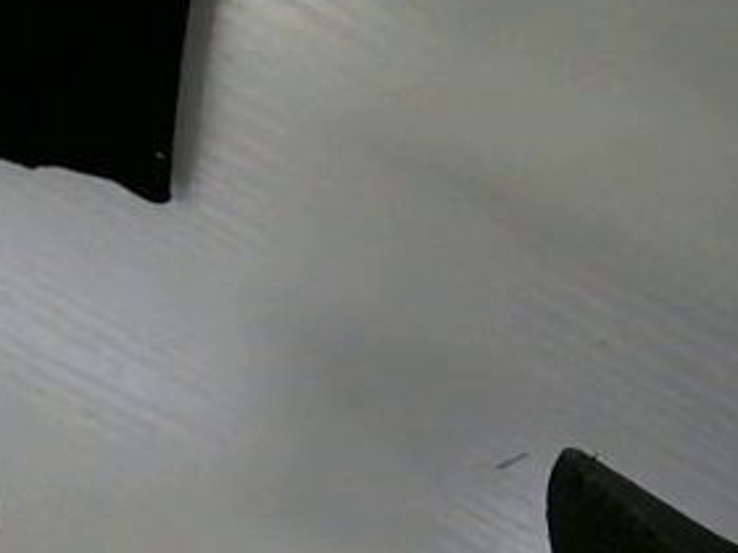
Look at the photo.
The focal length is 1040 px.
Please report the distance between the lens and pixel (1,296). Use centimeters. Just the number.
24.2
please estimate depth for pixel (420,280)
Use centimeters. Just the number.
22.9
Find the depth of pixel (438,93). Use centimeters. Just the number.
21.8
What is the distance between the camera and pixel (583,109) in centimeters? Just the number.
21.6
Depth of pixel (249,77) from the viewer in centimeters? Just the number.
22.2
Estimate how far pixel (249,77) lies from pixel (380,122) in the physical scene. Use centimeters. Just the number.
3.0
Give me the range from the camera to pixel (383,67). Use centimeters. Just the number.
21.8
